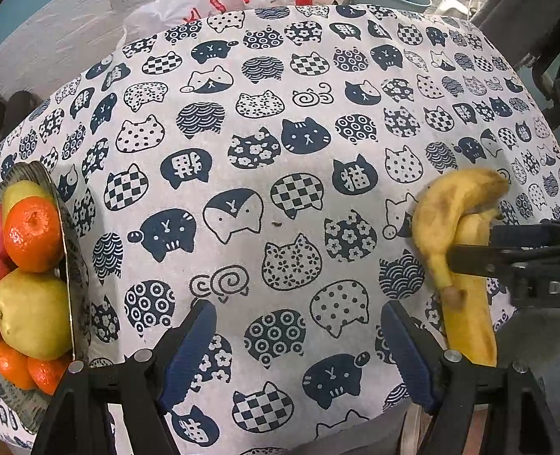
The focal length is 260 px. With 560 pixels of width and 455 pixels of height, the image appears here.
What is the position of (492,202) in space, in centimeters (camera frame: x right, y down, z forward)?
(19.7, -2.5, 18.0)

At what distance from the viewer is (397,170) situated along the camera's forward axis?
0.20 meters

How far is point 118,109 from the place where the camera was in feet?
0.58

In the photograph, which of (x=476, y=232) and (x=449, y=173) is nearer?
(x=476, y=232)

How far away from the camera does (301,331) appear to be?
15.9 cm

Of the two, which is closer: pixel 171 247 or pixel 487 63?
pixel 171 247

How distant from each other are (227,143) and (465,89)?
1.022 ft

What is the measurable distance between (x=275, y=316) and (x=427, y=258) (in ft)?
0.36

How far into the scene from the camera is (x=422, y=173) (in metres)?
0.21

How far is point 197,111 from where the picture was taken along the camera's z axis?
193 millimetres

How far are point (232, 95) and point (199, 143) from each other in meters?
0.06

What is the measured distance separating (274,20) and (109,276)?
0.29 meters

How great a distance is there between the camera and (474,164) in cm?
21.4

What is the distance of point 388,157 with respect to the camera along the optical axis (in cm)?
20.5

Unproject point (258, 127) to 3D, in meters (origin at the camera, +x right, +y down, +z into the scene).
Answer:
(-0.018, -0.080, 0.197)

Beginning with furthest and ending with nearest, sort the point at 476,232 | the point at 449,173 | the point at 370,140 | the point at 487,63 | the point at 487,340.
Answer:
1. the point at 487,63
2. the point at 370,140
3. the point at 449,173
4. the point at 476,232
5. the point at 487,340

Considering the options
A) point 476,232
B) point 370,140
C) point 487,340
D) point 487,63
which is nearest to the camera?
point 487,340

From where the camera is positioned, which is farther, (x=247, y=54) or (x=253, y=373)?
(x=247, y=54)

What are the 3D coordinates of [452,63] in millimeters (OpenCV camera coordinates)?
(236, -234, 247)

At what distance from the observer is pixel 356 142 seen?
0.674 ft

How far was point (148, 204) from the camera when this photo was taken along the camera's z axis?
164 mm

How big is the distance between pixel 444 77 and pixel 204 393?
0.41 meters

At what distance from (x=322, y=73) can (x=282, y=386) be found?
10.65 inches
